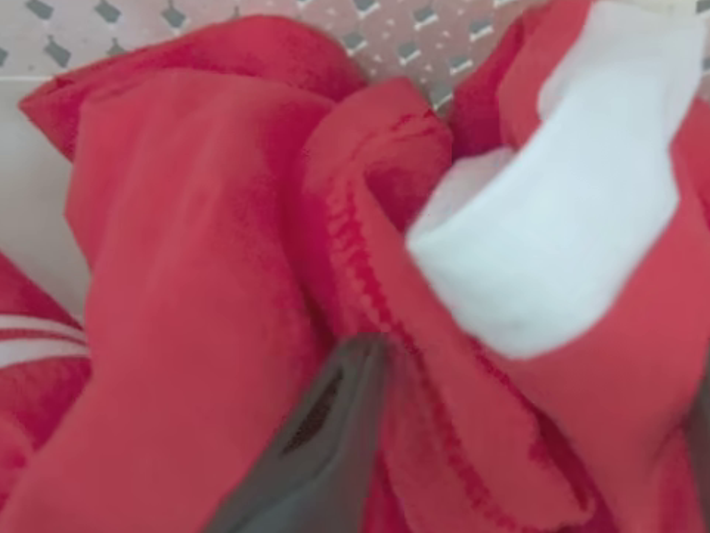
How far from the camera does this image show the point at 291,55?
150mm

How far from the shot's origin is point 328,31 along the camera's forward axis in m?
0.15

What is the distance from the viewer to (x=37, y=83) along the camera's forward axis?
0.590ft

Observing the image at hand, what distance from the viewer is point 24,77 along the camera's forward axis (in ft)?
0.59
